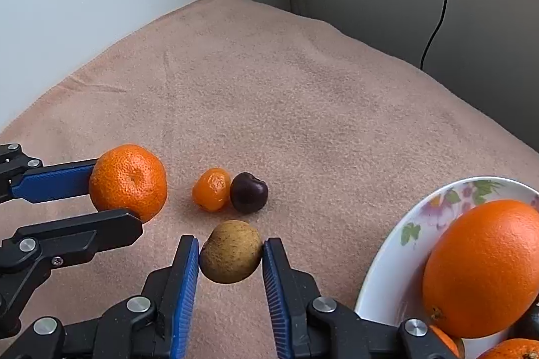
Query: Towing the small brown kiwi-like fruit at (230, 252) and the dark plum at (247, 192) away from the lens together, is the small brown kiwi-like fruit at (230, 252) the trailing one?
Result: yes
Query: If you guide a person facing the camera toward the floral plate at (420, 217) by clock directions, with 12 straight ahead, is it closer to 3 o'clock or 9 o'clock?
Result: 9 o'clock
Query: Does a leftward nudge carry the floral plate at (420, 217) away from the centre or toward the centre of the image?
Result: toward the centre
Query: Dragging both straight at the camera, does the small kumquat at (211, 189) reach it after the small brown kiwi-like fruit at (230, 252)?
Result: yes
